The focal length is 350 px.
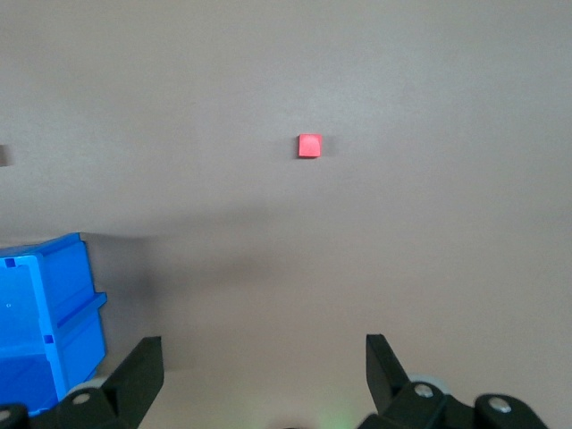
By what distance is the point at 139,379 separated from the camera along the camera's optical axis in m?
0.13

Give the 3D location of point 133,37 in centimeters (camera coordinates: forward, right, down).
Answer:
(55.6, -25.1, -28.9)

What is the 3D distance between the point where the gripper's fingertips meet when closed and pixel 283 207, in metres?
0.45

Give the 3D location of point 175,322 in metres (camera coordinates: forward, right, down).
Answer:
(0.641, -0.209, 0.198)

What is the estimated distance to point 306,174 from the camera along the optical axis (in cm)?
59.9

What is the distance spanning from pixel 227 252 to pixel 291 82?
31.2 centimetres

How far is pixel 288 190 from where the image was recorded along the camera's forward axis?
604mm

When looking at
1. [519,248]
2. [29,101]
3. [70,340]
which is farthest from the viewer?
[519,248]

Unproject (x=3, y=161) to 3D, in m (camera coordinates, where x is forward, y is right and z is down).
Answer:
(0.586, -0.487, -0.094)

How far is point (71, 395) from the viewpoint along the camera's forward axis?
0.11 metres

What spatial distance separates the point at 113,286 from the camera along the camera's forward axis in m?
0.63

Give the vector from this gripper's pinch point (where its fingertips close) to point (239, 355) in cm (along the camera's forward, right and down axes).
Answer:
(49.1, -8.2, 20.5)

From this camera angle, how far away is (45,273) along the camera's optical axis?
47.4 cm

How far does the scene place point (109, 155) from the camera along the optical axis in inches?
23.13

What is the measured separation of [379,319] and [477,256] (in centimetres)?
21.3

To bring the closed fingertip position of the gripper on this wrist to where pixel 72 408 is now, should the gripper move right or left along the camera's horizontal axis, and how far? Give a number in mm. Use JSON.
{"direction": "left", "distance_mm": 51}

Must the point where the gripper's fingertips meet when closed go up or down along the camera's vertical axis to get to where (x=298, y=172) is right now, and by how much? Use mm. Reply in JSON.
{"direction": "up", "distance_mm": 134}

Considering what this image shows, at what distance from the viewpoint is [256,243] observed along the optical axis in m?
0.62

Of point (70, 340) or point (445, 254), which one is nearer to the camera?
point (70, 340)

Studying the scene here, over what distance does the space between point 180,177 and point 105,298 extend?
10.37 inches

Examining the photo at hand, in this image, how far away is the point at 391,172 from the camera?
0.60 m

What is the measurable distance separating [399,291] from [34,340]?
2.241ft

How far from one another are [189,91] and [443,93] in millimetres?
427

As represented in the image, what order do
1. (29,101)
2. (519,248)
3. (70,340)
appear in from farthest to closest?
(519,248), (29,101), (70,340)

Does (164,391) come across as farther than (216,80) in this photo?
Yes

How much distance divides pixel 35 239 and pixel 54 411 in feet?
2.08

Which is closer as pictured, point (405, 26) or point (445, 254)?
point (405, 26)
